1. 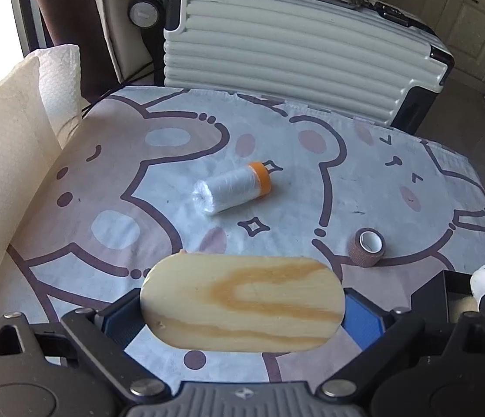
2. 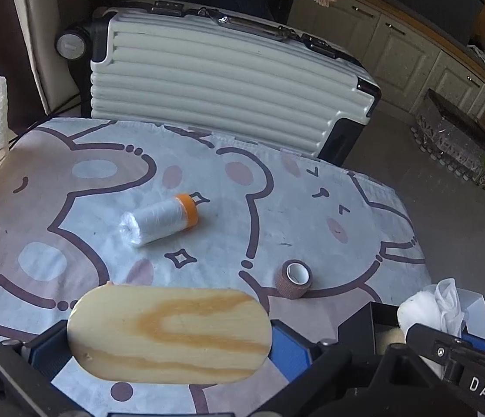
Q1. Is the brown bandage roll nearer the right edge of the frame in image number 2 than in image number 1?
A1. No

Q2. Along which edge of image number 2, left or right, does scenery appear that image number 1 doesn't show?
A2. Right

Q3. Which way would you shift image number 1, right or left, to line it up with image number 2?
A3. Left

